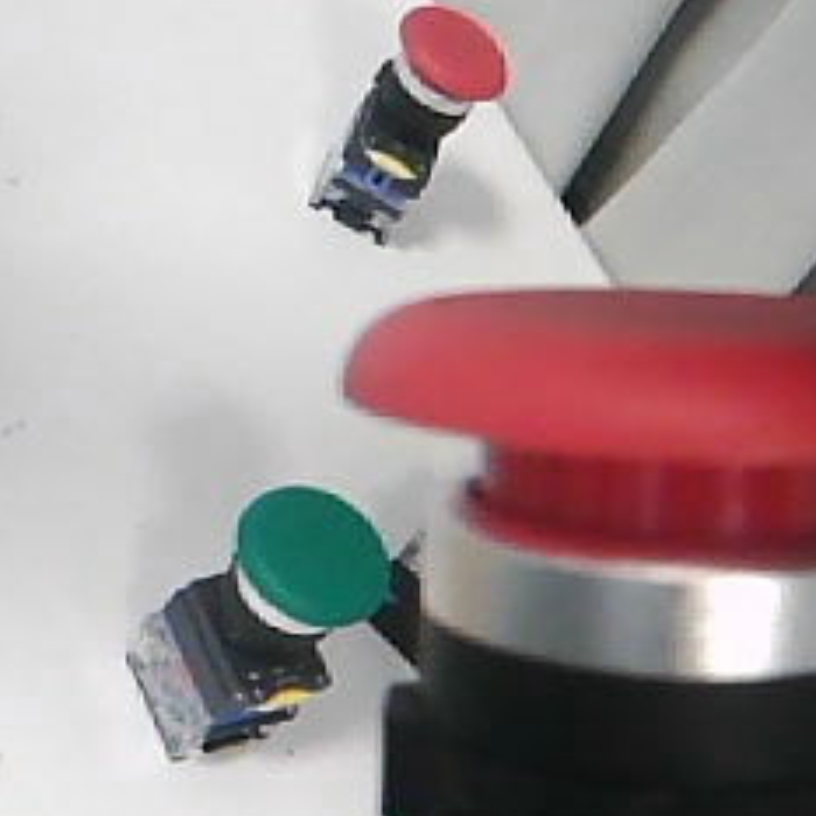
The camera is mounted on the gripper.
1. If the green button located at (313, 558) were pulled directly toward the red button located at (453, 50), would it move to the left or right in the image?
right
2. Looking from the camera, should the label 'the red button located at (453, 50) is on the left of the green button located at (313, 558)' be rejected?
yes
